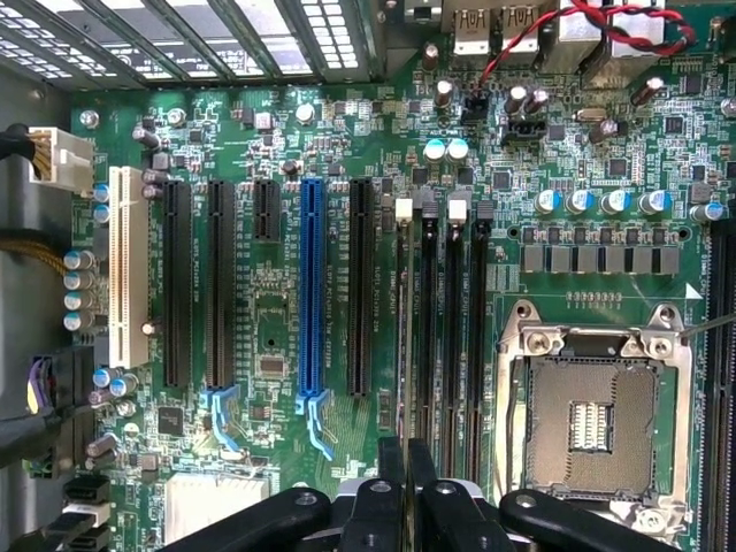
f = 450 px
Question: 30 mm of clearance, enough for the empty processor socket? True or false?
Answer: False.

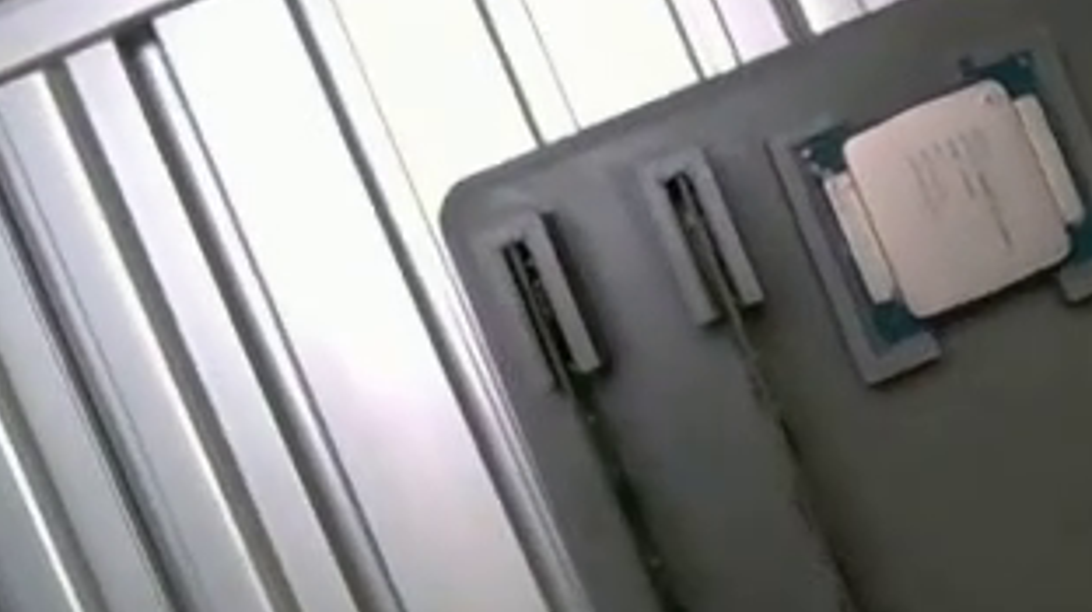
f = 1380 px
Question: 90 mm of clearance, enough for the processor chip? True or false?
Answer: True.

